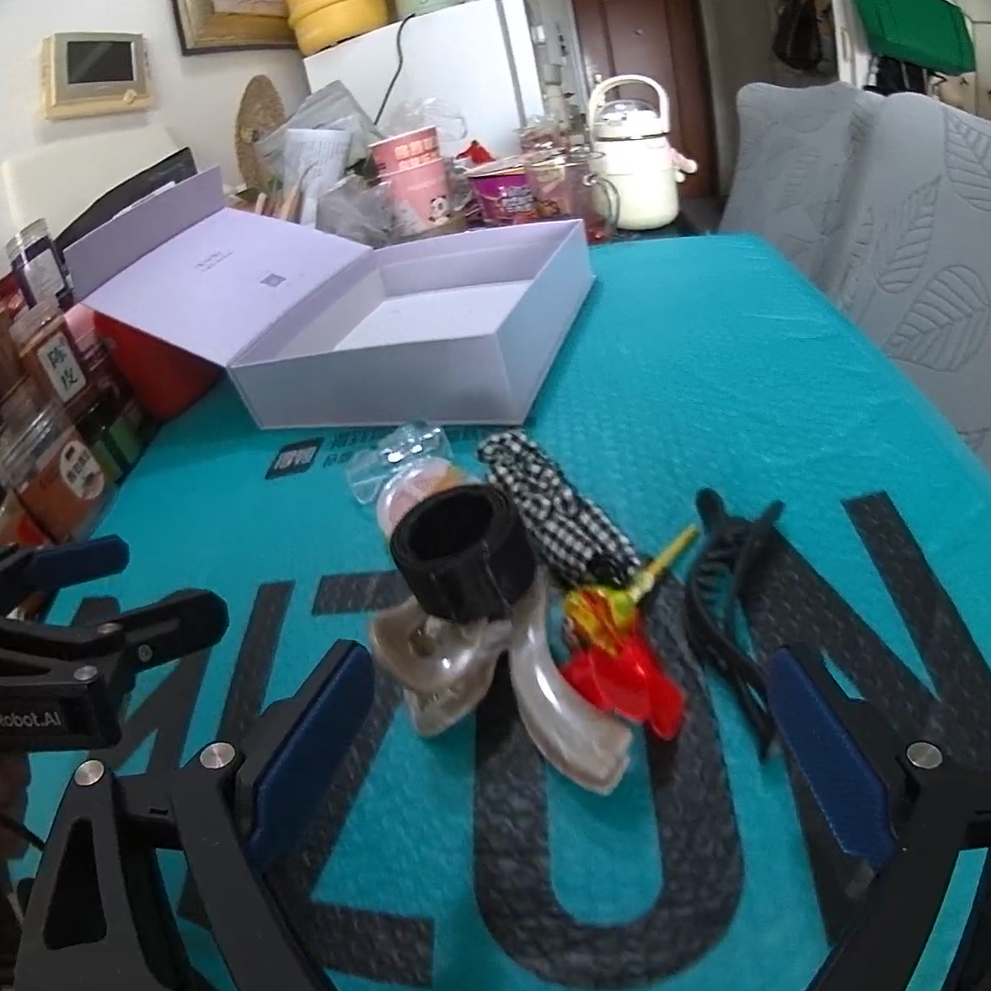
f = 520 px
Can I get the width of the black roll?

4.0 centimetres

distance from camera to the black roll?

14.4 centimetres

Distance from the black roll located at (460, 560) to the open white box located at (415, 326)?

33.4 centimetres

